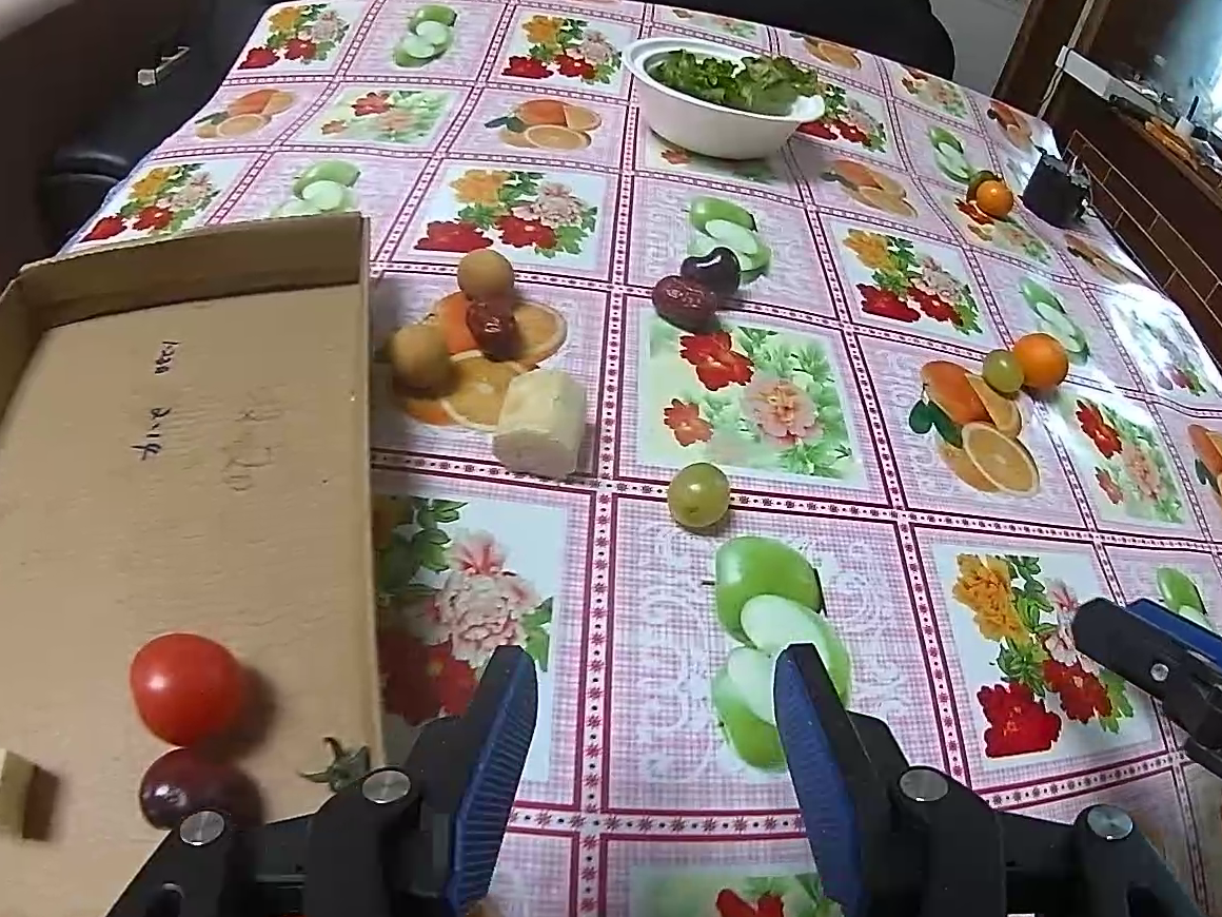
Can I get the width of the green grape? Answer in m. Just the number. 0.023
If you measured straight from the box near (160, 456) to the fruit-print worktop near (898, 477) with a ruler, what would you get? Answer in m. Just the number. 0.309
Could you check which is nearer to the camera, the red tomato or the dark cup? red tomato
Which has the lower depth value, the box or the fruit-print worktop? box
